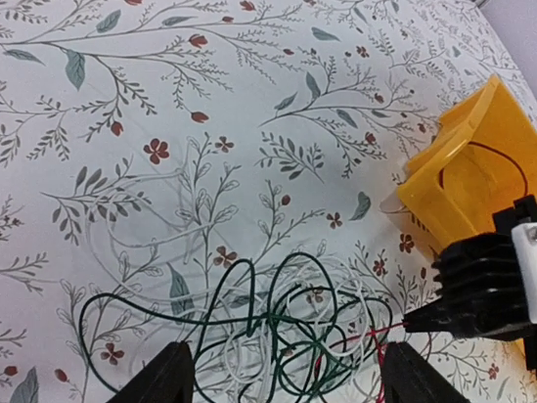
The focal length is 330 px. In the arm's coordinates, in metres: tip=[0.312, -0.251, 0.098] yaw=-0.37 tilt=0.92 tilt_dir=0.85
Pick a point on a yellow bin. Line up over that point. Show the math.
Yellow bin: pixel (487, 158)
Going straight down, the gripper lands at: (219, 341)
Error right in the image ≈ 0.284 m
Error up in the image ≈ 0.173 m
Image right, in the arm's axes = (cos(yaw), sin(yaw)) = (cos(-0.37), sin(-0.37)) = (0.932, -0.362)
Image up, in the arm's axes = (-sin(yaw), cos(yaw)) = (0.362, 0.932)
Move = error right · image right + error up · image up = 0.284 · (0.932, -0.362) + 0.173 · (0.362, 0.932) = (0.327, 0.058) m
New position = tip + move = (0.312, -0.251) + (0.327, 0.058) = (0.639, -0.193) m
Distance to move = √(0.327² + 0.058²) = 0.332 m
Already lined up (within 0.02 m)? 0.332 ≥ 0.02, so no
